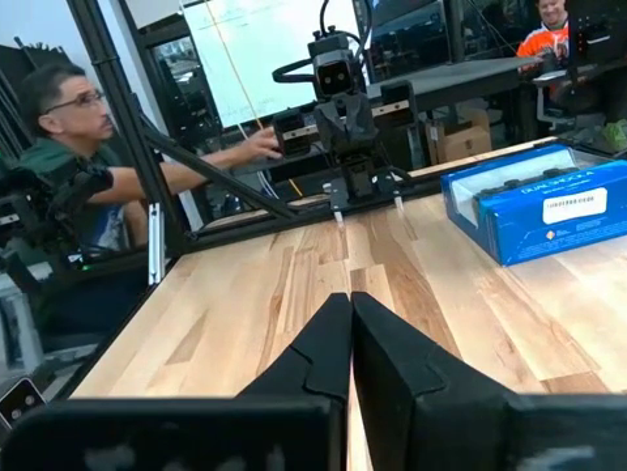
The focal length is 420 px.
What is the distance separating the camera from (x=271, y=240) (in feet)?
2.401

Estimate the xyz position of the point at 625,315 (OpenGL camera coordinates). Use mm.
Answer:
(254, -65, -342)

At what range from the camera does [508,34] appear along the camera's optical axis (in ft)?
10.574

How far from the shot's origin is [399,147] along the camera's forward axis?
1119 mm

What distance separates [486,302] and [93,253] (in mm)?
770

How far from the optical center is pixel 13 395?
40.5 centimetres

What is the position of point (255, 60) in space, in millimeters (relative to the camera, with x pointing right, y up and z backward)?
(-428, 1285, -3101)

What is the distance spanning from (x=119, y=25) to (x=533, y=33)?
3.120m

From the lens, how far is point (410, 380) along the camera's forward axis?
0.062m

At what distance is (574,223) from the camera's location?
1.450 ft

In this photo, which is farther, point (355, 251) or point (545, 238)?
point (355, 251)

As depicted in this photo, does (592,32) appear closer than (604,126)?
Yes

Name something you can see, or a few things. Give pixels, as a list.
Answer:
- person (69,144)

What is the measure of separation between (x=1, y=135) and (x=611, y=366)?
9.978 feet

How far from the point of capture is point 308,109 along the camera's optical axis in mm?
578

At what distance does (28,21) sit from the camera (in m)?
2.773

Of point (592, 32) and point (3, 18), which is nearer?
point (592, 32)

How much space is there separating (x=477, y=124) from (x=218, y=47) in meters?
2.014
